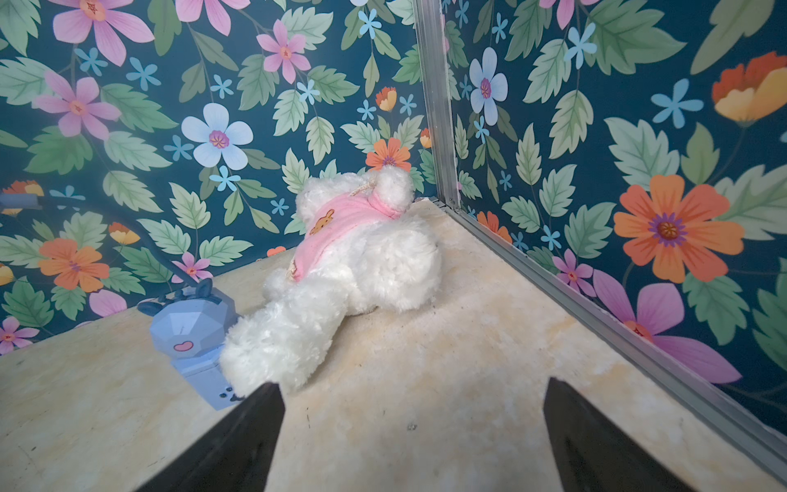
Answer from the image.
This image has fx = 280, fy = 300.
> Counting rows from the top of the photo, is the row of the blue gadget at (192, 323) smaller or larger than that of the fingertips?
smaller
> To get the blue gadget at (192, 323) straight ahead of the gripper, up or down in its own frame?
down
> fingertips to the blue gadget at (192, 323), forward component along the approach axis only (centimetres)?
10.4
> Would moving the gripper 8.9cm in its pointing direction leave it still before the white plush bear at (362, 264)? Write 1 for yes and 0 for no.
1
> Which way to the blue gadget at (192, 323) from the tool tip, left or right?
left
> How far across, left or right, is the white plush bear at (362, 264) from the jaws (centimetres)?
left by 3.1
